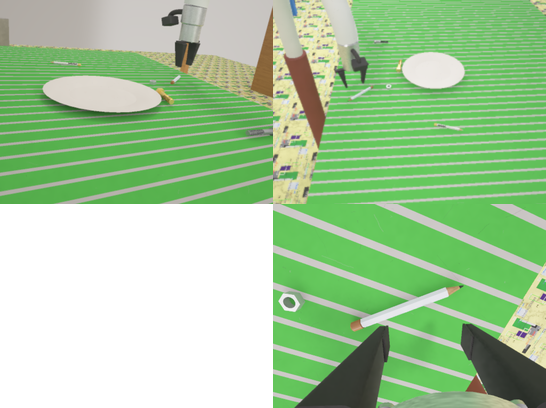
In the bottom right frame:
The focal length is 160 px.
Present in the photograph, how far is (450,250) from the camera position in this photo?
142mm

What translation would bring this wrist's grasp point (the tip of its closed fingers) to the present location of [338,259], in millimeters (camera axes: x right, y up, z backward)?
(-74, 61, -26)

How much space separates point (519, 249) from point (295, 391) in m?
0.276

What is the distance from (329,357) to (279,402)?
93 mm

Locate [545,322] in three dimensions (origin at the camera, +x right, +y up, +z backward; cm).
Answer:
(70.7, -8.4, -84.7)

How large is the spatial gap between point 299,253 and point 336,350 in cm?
10.0

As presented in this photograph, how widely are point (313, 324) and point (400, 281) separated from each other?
0.098m

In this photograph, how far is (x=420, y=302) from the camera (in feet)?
0.483

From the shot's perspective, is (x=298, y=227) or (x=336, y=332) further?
(x=336, y=332)

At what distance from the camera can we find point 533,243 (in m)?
0.141

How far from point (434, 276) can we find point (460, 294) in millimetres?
31

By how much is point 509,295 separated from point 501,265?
3.1cm

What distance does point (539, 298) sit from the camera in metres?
0.805

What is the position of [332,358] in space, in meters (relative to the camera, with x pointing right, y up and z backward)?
(-0.083, -0.056, -0.175)

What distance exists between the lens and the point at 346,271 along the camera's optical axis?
146 millimetres

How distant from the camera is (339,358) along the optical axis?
176 mm

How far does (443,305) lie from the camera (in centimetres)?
15.8

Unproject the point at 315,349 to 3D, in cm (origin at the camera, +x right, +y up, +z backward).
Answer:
(-9.8, -4.6, -17.2)

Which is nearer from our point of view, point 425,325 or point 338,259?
point 338,259

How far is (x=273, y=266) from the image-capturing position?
14.4 centimetres

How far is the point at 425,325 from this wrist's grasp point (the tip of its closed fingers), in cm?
4.8

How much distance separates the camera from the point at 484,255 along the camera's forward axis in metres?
0.144
